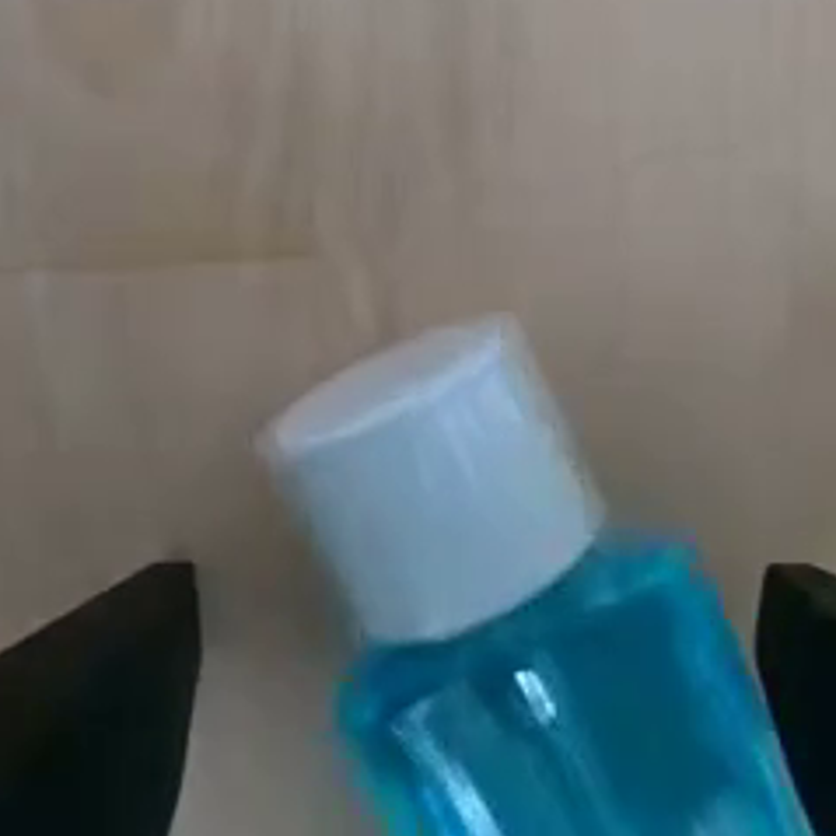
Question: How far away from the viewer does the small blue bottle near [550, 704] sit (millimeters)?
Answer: Its depth is about 100 mm.

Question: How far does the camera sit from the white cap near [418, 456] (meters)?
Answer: About 0.093 m.

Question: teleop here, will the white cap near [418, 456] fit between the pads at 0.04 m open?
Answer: yep

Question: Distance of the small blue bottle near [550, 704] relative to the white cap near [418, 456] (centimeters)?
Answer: Estimated: 2.6 cm.

